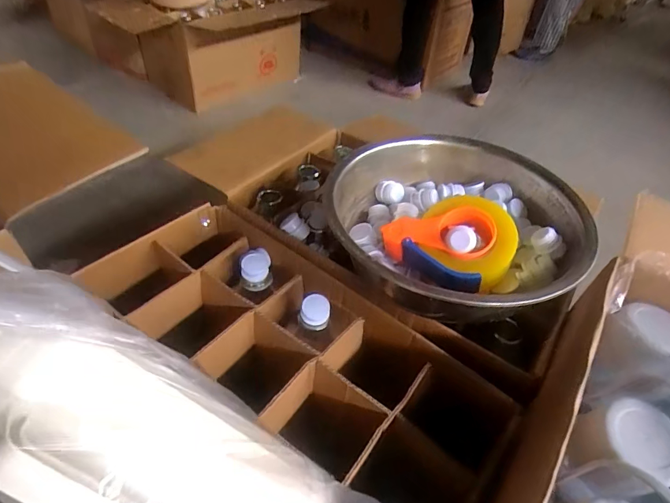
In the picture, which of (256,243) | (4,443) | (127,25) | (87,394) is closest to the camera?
(4,443)

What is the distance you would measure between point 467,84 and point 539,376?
6.010 ft

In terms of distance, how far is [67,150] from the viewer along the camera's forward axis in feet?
3.39

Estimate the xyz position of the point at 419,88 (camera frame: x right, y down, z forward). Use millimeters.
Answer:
(406, -775, 1988)

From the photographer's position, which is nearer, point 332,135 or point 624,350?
point 624,350

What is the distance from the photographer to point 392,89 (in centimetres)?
206.9

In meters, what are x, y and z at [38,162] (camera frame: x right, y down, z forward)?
(-0.736, -0.220, 1.075)

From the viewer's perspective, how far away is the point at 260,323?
62.8 centimetres

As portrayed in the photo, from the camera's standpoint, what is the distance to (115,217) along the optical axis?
1335 mm

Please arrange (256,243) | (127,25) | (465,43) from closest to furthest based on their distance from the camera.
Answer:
(256,243)
(127,25)
(465,43)

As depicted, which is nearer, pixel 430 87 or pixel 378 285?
pixel 378 285

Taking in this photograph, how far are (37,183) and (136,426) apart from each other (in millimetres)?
1040

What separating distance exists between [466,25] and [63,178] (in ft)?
5.51

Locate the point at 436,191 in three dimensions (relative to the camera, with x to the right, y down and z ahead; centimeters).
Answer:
(17.5, -10.3, 71.6)

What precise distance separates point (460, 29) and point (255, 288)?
1708mm

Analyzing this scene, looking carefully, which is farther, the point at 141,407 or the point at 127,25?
the point at 127,25

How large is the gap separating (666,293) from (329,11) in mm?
1590

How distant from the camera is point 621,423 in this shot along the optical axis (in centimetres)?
44.2

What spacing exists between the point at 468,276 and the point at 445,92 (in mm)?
1750

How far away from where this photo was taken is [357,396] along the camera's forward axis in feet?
1.72

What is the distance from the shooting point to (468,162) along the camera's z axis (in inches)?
30.05

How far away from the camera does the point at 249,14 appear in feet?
5.99

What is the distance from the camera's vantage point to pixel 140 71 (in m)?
2.08
